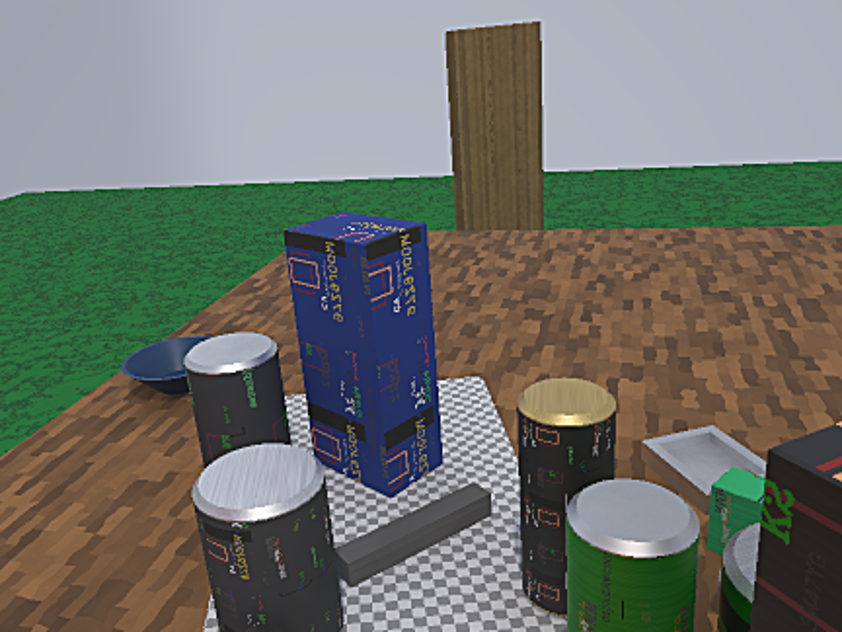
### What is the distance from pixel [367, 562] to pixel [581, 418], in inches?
7.1

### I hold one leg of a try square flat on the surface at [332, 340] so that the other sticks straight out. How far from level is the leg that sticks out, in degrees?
0

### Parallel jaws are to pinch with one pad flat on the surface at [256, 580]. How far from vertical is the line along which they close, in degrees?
90

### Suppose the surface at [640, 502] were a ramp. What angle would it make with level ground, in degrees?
0

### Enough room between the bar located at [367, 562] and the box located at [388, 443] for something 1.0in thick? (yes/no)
yes

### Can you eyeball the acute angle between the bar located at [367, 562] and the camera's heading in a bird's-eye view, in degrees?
55

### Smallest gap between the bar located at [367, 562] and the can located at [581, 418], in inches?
2.4

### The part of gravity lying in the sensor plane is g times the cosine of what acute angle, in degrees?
21

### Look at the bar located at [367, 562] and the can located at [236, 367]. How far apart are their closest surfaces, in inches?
4.8

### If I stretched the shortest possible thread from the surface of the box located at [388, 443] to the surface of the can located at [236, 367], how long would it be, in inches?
0.7

